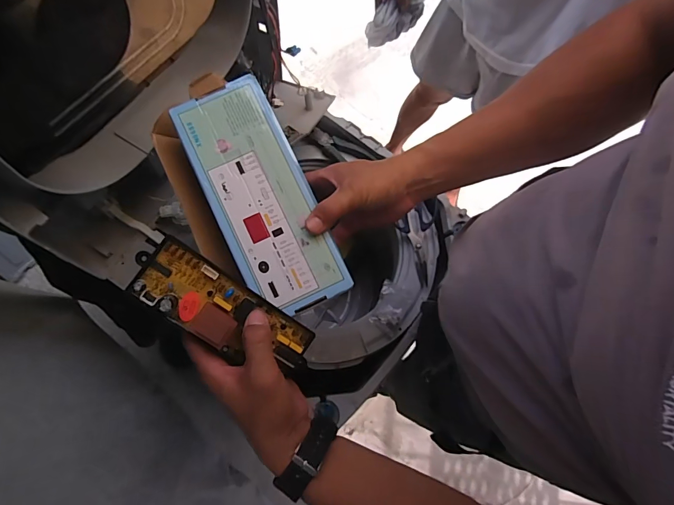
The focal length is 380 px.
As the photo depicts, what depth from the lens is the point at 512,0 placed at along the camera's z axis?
25.81 inches

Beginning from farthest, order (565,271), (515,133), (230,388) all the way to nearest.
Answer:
(515,133)
(230,388)
(565,271)

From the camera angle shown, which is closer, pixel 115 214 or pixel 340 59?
pixel 115 214

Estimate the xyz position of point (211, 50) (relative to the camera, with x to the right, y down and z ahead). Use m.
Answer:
(-0.188, -0.300, 0.556)

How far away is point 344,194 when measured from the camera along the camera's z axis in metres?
0.378

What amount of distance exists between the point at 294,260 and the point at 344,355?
294 millimetres

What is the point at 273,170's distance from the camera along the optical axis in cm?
39.0

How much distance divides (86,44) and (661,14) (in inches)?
23.42

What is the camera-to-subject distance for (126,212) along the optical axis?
565 millimetres

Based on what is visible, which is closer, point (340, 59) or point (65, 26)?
point (65, 26)

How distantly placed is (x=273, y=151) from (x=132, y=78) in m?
0.310

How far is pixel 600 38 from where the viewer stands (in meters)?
0.349

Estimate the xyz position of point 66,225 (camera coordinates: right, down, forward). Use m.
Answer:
(-0.409, -0.040, 0.546)

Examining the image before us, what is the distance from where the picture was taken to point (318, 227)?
0.376 metres

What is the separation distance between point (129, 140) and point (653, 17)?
0.564 metres

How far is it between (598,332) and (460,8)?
0.744 m

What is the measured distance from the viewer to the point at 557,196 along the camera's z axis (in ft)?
1.063

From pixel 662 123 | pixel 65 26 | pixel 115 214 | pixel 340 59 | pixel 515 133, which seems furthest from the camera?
pixel 340 59

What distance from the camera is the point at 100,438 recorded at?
1.401 ft

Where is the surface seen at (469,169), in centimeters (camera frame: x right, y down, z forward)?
(13.1, -8.3, 39.6)

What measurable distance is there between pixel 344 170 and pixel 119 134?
333 millimetres

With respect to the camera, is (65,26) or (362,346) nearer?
(65,26)

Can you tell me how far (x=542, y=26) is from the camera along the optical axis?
667mm
